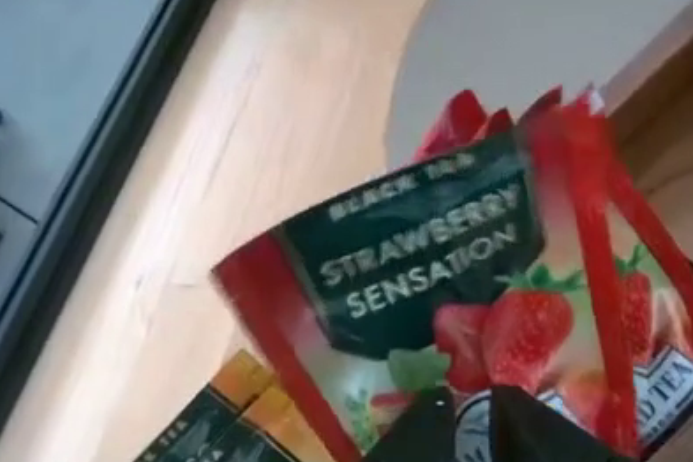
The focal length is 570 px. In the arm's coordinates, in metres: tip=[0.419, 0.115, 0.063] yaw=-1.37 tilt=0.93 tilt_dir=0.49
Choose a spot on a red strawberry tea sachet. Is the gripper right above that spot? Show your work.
Red strawberry tea sachet: pixel (459, 295)
Spot straight below the gripper: (465, 399)
Gap right in the image ≈ 0.004 m
Gap up in the image ≈ 0.014 m
Image right, in the arm's axes = (cos(yaw), sin(yaw)) = (cos(-1.37), sin(-1.37)) = (0.199, -0.980)
Image up, in the arm's axes = (-sin(yaw), cos(yaw)) = (0.980, 0.199)
Move = gap right × image right + gap up × image up = 0.004 × (0.199, -0.980) + 0.014 × (0.980, 0.199) = (0.015, -0.001) m
Target = tip + move = (0.419, 0.115) + (0.015, -0.001) = (0.434, 0.114) m
Length of the move = √(0.015² + (-0.001)²) = 0.015 m
Lined up (within 0.02 m)? 0.015 < 0.02, so yes
